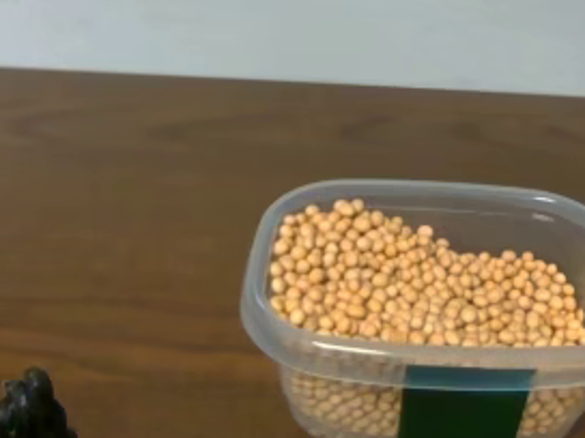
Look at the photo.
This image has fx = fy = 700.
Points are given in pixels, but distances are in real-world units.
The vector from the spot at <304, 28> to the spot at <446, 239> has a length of 31.7 centimeters.
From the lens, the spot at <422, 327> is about 27.7 centimeters away.
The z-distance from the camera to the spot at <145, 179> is 48.3 centimeters.
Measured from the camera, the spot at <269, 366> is 33.7 centimeters away.
